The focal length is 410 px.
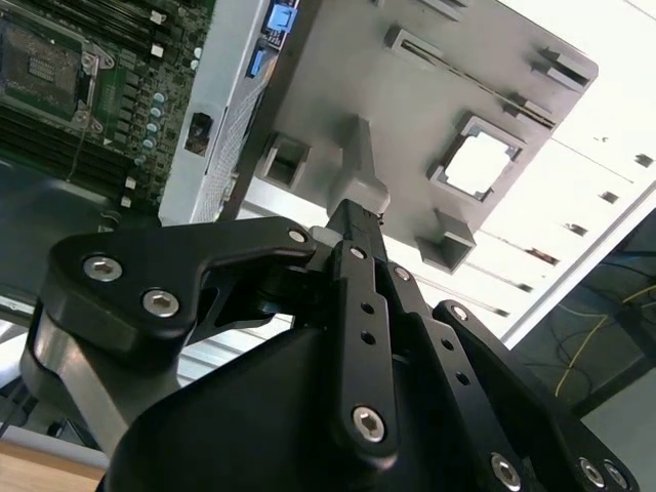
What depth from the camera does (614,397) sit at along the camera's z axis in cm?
168.2

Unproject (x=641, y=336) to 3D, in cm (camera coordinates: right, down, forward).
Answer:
(106.1, 31.3, 135.2)

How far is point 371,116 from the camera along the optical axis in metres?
0.34

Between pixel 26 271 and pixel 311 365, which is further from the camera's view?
pixel 26 271

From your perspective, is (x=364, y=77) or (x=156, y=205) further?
(x=156, y=205)

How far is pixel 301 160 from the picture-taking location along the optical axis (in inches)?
12.98

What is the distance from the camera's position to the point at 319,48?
31.1 centimetres

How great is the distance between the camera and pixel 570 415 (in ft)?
0.30

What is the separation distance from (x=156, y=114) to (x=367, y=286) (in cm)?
28.7

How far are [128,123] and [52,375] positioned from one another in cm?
30.5

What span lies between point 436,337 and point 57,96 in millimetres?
362

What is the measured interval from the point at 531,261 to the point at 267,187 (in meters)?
0.28

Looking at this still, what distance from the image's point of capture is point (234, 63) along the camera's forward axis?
0.550ft

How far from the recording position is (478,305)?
44.9 cm

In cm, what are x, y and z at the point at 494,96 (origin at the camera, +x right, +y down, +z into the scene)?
(13.6, -11.9, 32.6)

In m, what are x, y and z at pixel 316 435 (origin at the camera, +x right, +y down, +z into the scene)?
(-0.002, 0.031, 0.065)

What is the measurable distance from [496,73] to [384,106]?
0.295 feet

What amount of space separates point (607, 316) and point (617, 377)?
15.07 inches

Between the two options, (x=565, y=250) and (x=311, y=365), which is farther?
(x=565, y=250)

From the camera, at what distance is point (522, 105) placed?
0.31 m

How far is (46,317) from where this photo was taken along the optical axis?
73 mm

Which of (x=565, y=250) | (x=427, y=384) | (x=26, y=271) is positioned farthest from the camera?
(x=565, y=250)

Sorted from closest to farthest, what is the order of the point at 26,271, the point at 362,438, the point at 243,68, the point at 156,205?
1. the point at 362,438
2. the point at 243,68
3. the point at 26,271
4. the point at 156,205
